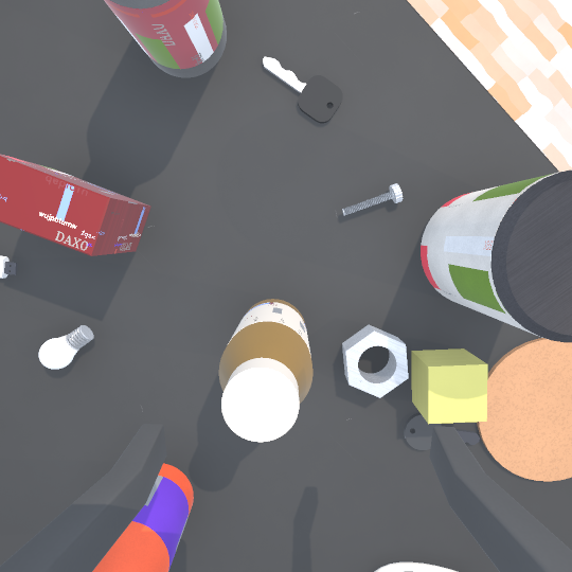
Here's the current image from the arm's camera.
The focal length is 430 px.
- remaining stroke from the gripper tips to the can at pixel x=549, y=253: 4 cm
- remaining stroke from the gripper tips to the nut at pixel x=383, y=376: 12 cm
- remaining stroke from the gripper tips to the bolt at pixel x=392, y=195: 15 cm
- remaining stroke from the gripper tips to the key at pixel x=424, y=433: 12 cm
- remaining stroke from the gripper tips to the cube at pixel x=449, y=386: 10 cm
